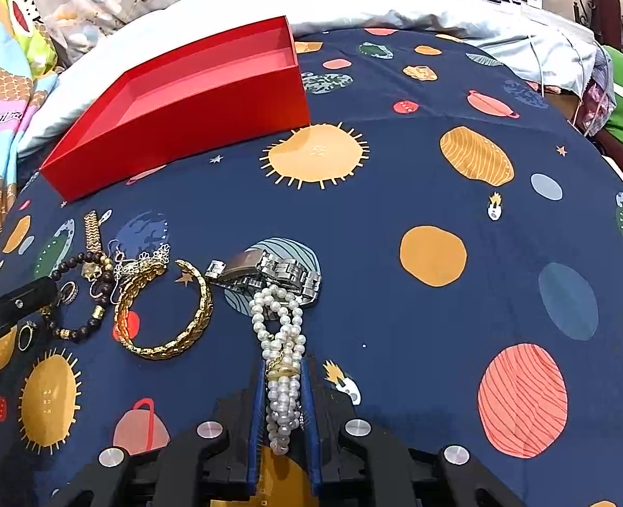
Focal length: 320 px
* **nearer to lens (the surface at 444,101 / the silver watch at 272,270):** the silver watch at 272,270
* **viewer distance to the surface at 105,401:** 13 cm
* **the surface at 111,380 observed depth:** 14 cm
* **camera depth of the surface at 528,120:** 21 cm
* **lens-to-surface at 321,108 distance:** 24 cm
